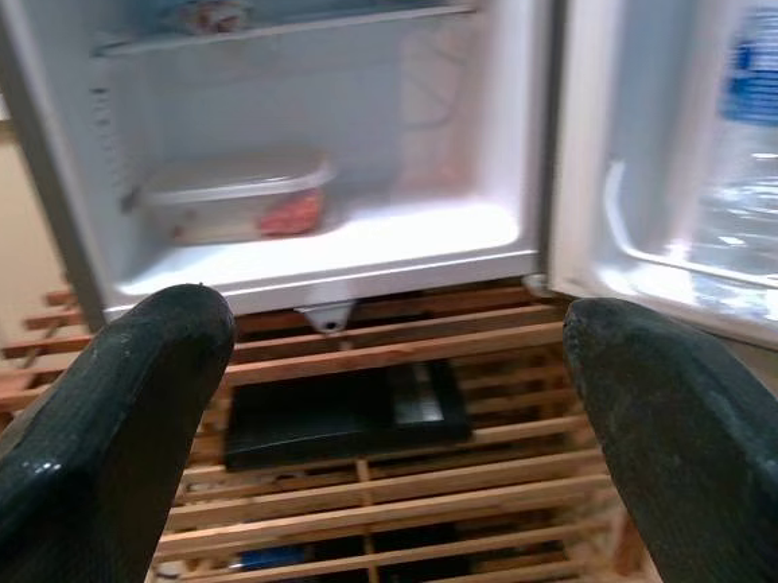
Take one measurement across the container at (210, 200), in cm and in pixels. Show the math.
Physical size ≈ 17.0 cm
Endpoints: (146, 207), (323, 188)
Size in the image = √((323 − 146)² + (207 − 188)²) = 178 px
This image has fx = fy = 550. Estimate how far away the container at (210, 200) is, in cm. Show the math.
Depth = focal length × physical size ÷ size in the image = 550 × 17.0 ÷ 178 = 52.5 cm
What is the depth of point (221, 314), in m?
0.098
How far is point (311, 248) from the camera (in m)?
0.518
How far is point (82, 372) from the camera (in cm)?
6.6
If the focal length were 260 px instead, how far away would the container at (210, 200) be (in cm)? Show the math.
Depth = focal length × physical size ÷ size in the image = 260 × 17.0 ÷ 178 = 24.8 cm
